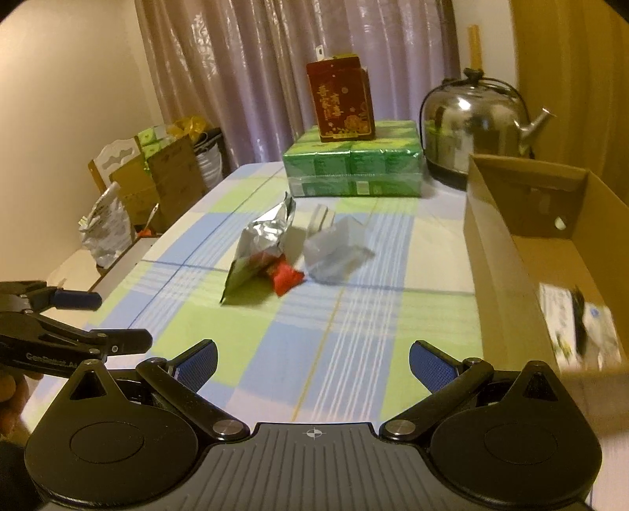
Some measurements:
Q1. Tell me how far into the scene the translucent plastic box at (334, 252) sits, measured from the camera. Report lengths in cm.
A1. About 37.6 cm from the camera.

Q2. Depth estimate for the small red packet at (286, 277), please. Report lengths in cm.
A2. The camera is 38.4 cm from the small red packet at (286, 277).

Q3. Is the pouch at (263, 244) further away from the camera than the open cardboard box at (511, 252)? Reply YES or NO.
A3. YES

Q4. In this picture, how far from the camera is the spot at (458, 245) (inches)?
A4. 15.5 in or so.

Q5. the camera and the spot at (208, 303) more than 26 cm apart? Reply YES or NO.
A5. YES

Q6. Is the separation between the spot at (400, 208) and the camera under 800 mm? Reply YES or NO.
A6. YES

